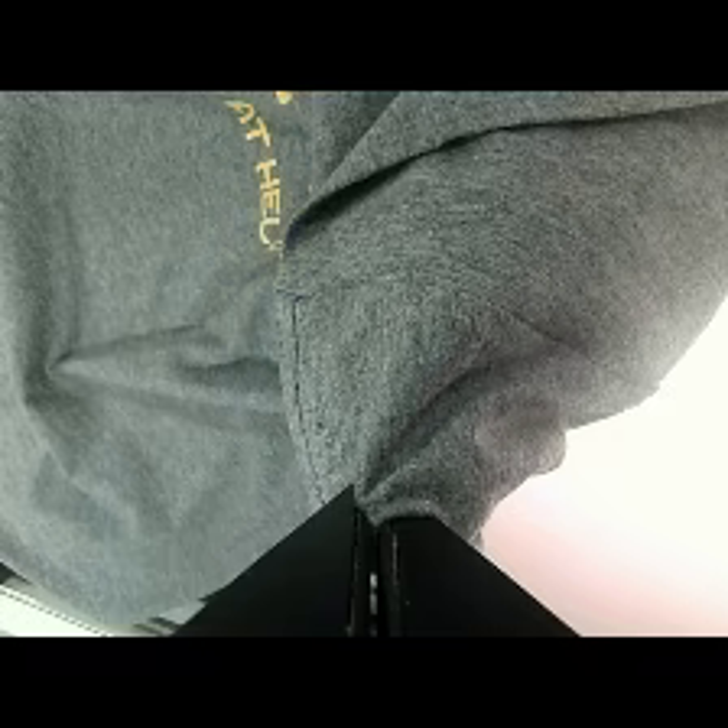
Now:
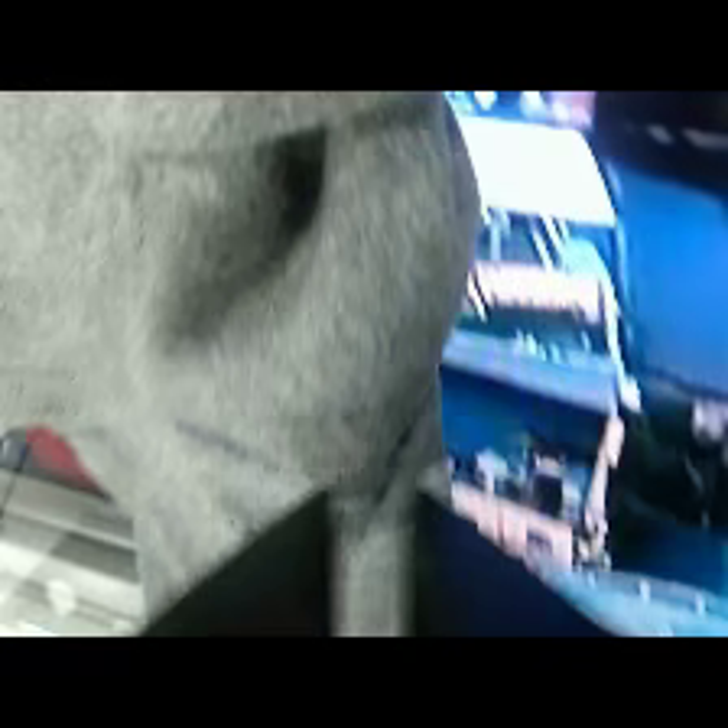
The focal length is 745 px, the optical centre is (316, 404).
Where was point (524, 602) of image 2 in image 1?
on the gripper
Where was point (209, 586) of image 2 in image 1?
on the gripper
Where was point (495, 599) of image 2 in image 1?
on the gripper
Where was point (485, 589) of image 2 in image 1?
on the gripper
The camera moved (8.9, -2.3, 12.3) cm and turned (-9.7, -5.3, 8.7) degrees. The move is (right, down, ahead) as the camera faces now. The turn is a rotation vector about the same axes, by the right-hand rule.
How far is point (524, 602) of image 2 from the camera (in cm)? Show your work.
In image 1: it moves with the camera, so can't triangulate
Depth ≈ 11.2 cm
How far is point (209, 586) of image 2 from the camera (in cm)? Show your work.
In image 1: it moves with the camera, so can't triangulate
Depth ≈ 11.6 cm
